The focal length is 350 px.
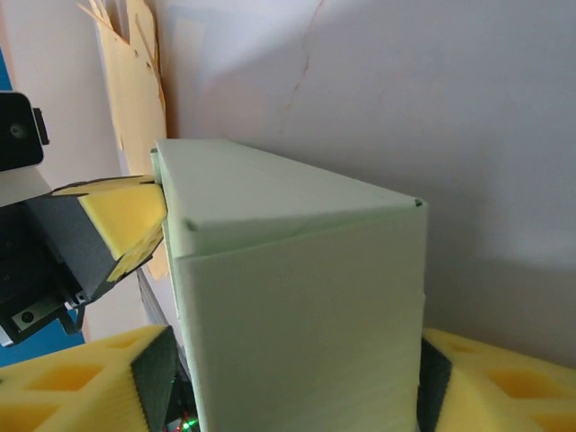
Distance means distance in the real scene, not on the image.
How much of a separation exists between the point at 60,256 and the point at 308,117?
15.3 centimetres

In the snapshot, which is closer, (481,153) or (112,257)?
(481,153)

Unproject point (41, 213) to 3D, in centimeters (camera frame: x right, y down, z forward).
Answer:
(-12.3, -0.1, 17.7)

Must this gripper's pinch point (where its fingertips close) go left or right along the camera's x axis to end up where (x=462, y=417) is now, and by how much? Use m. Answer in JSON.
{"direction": "right", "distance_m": 0.031}

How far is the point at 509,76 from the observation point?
0.224 ft

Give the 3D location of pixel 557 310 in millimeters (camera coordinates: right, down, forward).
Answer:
(54, 19, 70)

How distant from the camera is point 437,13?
3.06 inches

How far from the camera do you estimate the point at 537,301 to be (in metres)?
0.072

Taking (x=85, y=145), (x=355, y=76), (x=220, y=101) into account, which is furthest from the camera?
(x=85, y=145)

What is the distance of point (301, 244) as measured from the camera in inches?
2.39

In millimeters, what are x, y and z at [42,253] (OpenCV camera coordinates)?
(-133, 20, 191)

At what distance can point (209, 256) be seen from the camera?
56 mm

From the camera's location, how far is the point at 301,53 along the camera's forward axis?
0.122m

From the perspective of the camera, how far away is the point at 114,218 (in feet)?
0.558

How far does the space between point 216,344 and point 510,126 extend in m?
0.070

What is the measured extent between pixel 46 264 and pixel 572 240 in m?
0.225

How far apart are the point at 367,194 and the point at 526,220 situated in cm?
3.2

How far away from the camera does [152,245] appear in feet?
0.690

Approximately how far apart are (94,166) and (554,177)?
0.693m

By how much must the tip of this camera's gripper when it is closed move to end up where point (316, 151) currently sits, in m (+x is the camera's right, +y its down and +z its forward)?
(0.009, -0.057, 0.033)

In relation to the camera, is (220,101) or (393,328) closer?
(393,328)

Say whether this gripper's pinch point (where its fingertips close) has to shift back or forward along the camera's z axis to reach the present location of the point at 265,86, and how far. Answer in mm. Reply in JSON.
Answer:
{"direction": "forward", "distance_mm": 53}

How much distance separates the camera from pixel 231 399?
0.064 m

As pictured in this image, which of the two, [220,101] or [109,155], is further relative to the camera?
[109,155]

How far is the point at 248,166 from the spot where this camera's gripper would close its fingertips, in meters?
0.053

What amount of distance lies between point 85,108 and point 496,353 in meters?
0.684

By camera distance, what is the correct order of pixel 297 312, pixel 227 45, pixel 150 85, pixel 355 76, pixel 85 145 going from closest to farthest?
pixel 297 312 < pixel 355 76 < pixel 227 45 < pixel 150 85 < pixel 85 145
